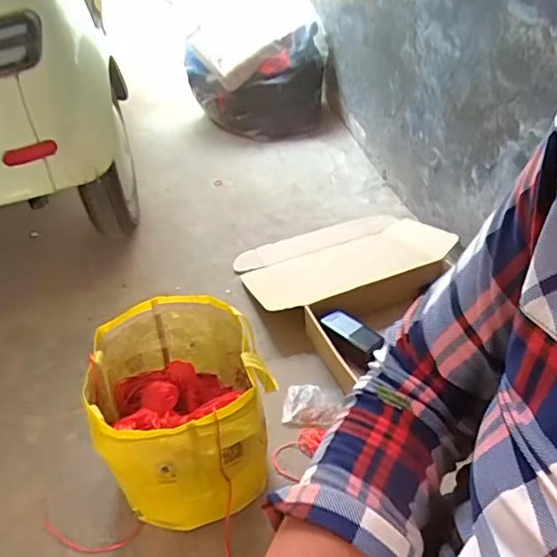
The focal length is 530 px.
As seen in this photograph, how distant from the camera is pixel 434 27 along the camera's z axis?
1.081 metres

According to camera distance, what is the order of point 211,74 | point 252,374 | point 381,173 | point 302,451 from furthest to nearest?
point 211,74 > point 381,173 > point 302,451 > point 252,374

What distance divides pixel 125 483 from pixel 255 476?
190mm

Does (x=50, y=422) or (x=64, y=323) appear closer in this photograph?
(x=50, y=422)

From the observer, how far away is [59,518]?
0.802 metres

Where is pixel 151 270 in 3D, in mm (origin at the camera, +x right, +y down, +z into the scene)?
(-288, -17, 1214)

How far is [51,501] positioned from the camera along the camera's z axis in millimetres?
825

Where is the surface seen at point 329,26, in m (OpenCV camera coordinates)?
(0.160, -0.794, 1.686)

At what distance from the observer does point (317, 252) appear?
1274 mm

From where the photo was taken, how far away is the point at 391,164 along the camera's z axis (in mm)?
1415

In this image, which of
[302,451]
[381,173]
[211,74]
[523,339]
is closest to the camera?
[523,339]

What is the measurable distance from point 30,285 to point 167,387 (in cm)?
52.7

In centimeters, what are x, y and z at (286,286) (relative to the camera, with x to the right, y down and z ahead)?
(2.0, 1.7, 124.1)

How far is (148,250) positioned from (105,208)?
0.527ft

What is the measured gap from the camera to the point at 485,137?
98.3cm

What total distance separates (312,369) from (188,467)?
15.48 inches

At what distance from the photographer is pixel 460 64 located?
1.029m

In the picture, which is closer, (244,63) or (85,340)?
(85,340)

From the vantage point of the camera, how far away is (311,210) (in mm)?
1406

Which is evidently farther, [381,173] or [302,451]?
[381,173]

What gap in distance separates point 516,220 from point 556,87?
0.609 metres

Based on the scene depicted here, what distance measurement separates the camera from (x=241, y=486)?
2.546 ft

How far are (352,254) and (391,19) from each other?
55.7 centimetres
